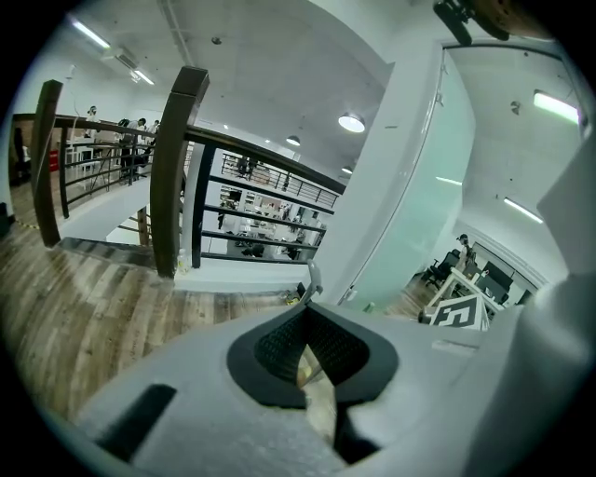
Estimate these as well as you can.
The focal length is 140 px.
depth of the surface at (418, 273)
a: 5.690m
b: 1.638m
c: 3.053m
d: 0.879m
c: 3.053m
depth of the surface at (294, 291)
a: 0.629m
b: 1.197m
b: 1.197m
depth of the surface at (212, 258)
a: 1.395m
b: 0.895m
b: 0.895m
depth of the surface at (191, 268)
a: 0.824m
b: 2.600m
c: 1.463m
a: 0.824m
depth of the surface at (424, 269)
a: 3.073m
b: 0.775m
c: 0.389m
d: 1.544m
a: 3.073m
